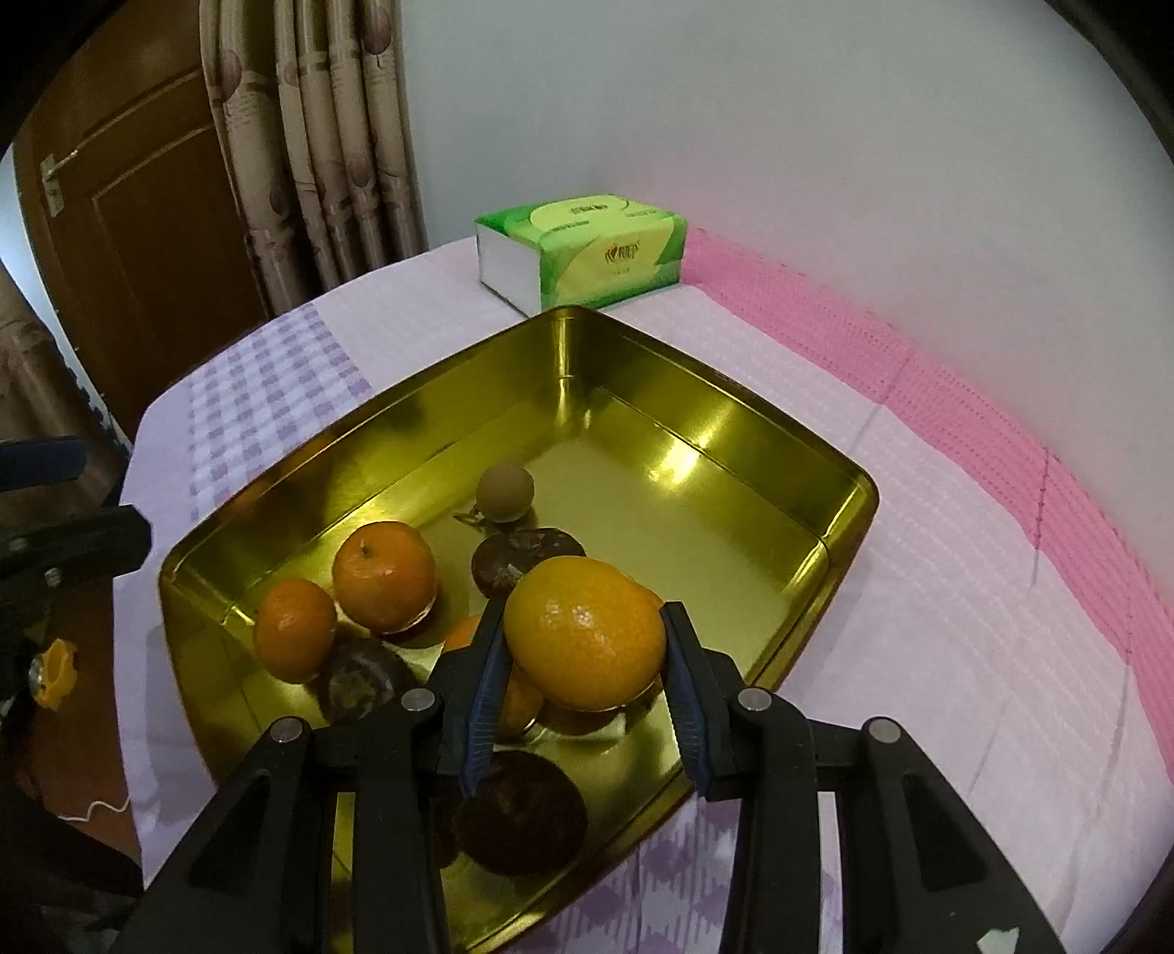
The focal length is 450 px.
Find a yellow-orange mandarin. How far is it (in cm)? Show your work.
Position in the image: (585, 633)
Opposite edges: (505, 634), (665, 634)
Size in pixels = 665 - 505 = 160 px
Physical size ~ 3.7 cm
Distance from the camera = focal length * physical size / size in pixels = 450 * 3.7 / 160 = 10.4 cm
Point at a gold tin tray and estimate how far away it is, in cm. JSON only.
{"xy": [764, 440], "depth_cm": 18.0}
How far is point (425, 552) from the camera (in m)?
0.155
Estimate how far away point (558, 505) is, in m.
0.197
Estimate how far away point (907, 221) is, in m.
0.255
